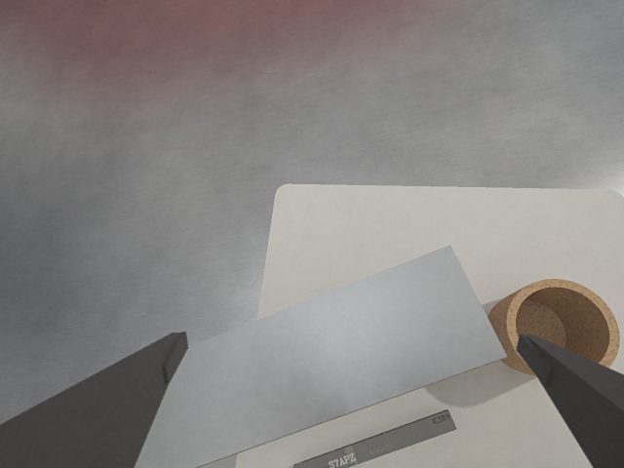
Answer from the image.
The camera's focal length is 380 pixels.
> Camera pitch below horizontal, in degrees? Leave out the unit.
69
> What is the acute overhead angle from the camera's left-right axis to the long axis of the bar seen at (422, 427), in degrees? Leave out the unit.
20
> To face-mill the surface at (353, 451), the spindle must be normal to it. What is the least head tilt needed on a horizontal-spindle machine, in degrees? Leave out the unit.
89
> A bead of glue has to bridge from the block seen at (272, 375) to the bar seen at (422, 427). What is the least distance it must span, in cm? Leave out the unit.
2.8
